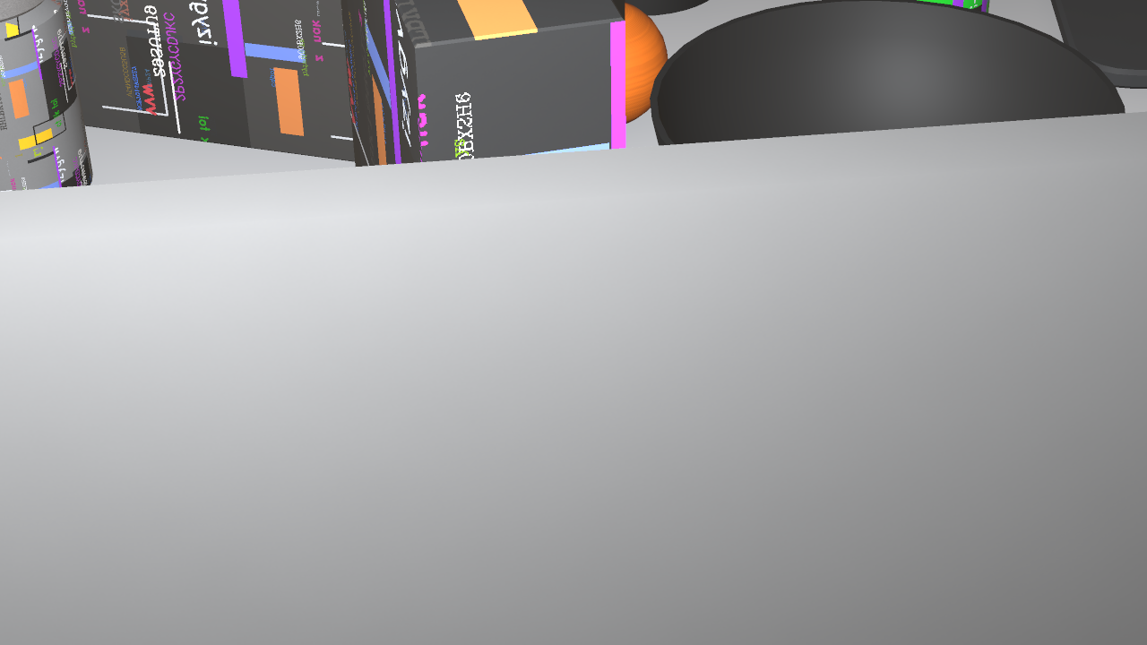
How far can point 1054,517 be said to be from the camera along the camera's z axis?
528 millimetres

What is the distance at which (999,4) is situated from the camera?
3.561 ft

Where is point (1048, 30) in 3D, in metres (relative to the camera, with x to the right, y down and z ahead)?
(0.235, -0.145, 1.061)

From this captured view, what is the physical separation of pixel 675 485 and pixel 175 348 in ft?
0.40

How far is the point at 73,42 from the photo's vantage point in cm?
97.2

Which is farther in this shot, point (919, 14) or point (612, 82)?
point (919, 14)

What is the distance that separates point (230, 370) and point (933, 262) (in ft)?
0.52

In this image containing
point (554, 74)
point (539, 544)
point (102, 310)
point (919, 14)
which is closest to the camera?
point (102, 310)

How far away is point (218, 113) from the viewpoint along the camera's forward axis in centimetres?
97.2

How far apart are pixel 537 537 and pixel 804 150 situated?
11.4 centimetres

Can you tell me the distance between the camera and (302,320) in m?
0.47

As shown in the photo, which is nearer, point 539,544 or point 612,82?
point 539,544

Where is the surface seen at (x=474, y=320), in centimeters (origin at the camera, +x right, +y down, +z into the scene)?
(-2.2, -0.1, 47.6)

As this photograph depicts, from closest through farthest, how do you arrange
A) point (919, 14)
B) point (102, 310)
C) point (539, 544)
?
1. point (102, 310)
2. point (539, 544)
3. point (919, 14)

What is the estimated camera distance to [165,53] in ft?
3.15

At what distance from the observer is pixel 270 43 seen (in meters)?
0.94

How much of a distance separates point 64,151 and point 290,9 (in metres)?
0.12

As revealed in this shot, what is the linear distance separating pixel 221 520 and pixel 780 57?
0.49 metres

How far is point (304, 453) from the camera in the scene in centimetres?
49.2

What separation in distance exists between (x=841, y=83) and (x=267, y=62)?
0.25 meters

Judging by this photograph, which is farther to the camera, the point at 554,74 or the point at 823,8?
the point at 823,8

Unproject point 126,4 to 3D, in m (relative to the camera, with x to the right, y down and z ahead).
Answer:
(-0.199, -0.142, 0.952)

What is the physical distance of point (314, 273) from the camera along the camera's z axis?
0.47 meters
